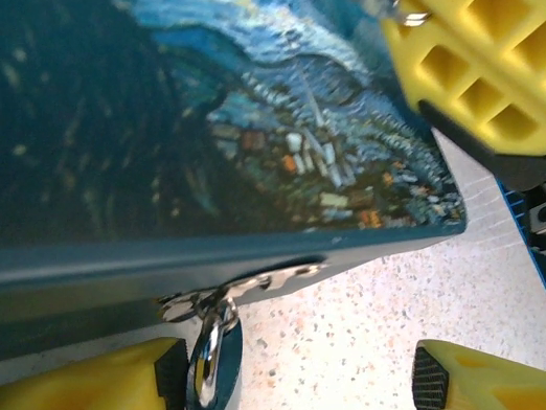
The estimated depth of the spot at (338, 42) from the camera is 0.10 m.
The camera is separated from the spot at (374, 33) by 0.11 m.
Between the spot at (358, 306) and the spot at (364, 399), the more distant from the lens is the spot at (358, 306).
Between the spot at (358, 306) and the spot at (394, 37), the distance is 0.13 m.
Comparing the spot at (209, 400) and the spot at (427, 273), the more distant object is the spot at (427, 273).
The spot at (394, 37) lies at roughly 0.10 m from the camera.
